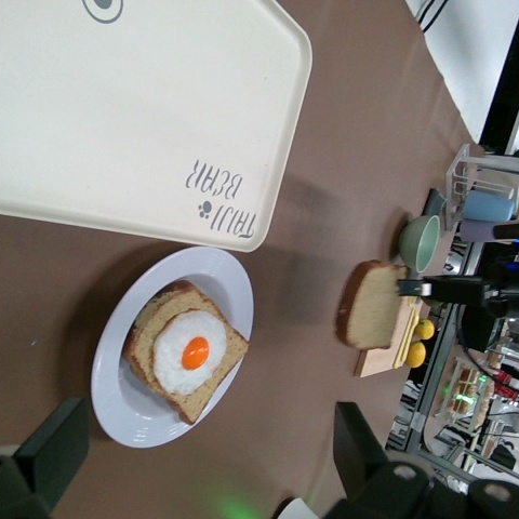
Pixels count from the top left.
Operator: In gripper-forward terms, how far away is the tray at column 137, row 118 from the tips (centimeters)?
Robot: 20.9 cm
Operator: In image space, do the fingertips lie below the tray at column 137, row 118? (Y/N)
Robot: Y
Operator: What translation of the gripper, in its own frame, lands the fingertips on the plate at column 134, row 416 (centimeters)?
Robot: left by 9.2 cm, down by 11.0 cm, forward by 24.0 cm
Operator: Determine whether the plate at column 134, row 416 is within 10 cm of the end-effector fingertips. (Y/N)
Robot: N
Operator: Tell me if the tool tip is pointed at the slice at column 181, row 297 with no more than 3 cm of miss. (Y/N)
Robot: N
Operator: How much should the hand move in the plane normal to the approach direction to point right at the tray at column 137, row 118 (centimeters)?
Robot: left by 7.6 cm, up by 16.9 cm
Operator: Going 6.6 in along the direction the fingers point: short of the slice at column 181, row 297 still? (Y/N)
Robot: Y
